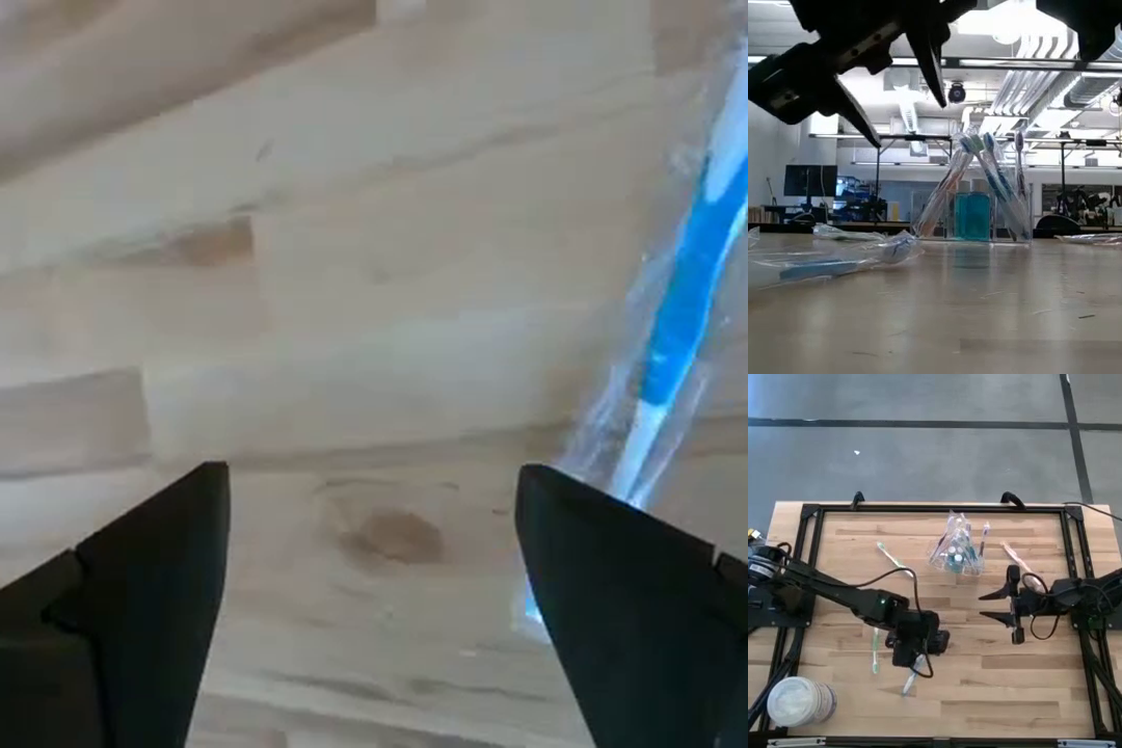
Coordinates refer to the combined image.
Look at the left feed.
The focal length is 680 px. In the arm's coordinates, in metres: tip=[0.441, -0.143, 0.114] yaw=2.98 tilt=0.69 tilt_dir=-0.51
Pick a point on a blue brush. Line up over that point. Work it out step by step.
Blue brush: pixel (693, 292)
Going straight down, the gripper lands at: (580, 416)
Offset right in the picture: about 0.026 m
Offset up in the picture: about 0.034 m
Picture right, in the arm's axes = (cos(yaw), sin(yaw)) = (cos(2.98), sin(2.98)) = (-0.987, 0.161)
Picture up, in the arm's axes = (-sin(yaw), cos(yaw)) = (-0.161, -0.987)
Move = offset right * picture right + offset up * picture up = 0.026 * (-0.987, 0.161) + 0.034 * (-0.161, -0.987) = (-0.031, -0.029) m
Target = tip + move = (0.441, -0.143) + (-0.031, -0.029) = (0.410, -0.172) m
Length of the move = sqrt((-0.031)^2 + (-0.029)^2) = 0.042 m
Lined up already (within 0.02 m)? 0.042 >= 0.02, so no
